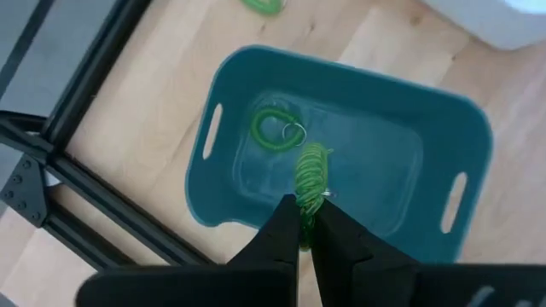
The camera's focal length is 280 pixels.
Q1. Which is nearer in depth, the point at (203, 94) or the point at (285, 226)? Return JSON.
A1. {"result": "point at (285, 226)"}

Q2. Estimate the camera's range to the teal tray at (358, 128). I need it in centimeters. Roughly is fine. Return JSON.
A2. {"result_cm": 27}

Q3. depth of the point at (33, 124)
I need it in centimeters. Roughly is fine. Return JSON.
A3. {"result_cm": 28}

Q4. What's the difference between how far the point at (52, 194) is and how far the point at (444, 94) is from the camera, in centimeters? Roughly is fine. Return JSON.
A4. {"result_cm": 9}

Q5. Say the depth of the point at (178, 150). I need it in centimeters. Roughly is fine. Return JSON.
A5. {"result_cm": 28}

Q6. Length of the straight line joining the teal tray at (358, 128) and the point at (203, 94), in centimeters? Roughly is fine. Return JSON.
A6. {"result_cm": 16}

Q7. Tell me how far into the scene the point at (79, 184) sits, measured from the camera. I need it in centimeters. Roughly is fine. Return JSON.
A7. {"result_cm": 27}

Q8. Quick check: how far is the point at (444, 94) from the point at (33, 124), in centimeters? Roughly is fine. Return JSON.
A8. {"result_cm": 37}

